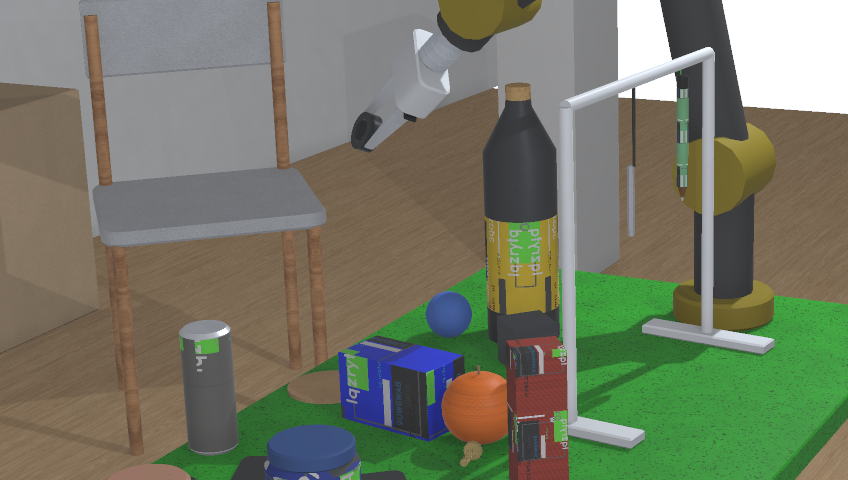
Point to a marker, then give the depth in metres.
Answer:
(682, 134), 1.993 metres

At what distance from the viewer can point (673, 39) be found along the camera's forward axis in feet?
6.958

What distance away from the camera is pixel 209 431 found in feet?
6.048

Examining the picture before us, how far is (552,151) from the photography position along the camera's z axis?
2.096 m

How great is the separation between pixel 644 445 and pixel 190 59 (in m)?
2.114

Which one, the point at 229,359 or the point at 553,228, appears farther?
the point at 553,228

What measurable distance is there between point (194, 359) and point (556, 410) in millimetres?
421

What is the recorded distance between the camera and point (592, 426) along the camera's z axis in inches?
73.20

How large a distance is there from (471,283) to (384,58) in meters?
3.918

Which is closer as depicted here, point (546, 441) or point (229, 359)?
point (546, 441)

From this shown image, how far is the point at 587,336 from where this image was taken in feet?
7.105

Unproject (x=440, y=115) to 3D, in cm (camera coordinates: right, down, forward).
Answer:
(6.0, -45.2, 646.3)

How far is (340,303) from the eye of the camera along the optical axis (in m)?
4.403

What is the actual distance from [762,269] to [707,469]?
282.8 centimetres

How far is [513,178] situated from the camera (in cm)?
208.1

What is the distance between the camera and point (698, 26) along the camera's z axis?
2.100 meters

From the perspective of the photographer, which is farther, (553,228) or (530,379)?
(553,228)

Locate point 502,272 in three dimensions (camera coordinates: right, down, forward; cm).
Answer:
(9.4, 3.9, 212.1)
